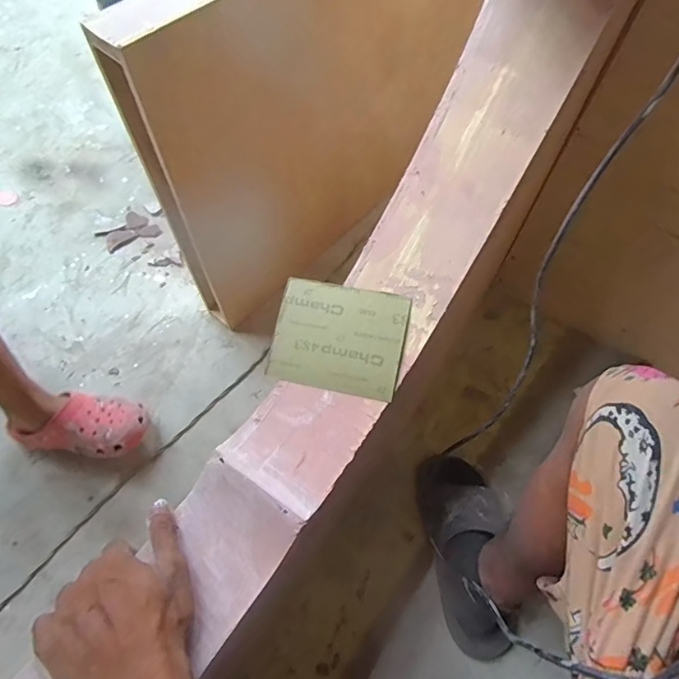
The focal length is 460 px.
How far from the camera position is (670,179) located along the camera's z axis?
647mm

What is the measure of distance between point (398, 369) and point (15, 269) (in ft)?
3.118

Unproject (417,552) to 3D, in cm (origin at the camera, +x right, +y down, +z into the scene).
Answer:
(12.7, 34.8, 75.2)

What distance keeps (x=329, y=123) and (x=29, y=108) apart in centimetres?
97.0

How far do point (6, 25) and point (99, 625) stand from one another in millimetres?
1830

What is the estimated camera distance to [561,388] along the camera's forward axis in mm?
878

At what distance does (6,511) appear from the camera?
777 millimetres

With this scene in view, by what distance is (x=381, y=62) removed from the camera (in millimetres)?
768

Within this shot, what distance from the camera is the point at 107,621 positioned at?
34.2cm

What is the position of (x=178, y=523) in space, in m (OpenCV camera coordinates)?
(-0.150, 0.171, 0.429)

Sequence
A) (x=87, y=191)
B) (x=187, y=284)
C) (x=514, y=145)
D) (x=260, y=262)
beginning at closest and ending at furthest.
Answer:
(x=514, y=145), (x=260, y=262), (x=187, y=284), (x=87, y=191)

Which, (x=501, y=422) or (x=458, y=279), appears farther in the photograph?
(x=501, y=422)

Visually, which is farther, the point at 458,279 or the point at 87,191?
the point at 87,191

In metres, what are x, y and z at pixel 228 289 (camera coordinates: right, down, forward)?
(-0.211, -0.094, 0.874)

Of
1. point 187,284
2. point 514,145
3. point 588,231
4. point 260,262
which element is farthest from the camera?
point 187,284

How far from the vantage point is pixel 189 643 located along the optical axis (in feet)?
1.218

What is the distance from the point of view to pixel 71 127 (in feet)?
4.013

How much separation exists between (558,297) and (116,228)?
38.57 inches

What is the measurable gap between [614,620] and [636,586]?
0.102 ft

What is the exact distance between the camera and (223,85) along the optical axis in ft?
2.374

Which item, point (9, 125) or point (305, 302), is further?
point (9, 125)

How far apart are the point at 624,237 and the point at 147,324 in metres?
0.899

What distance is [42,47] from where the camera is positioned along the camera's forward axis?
1.389 meters
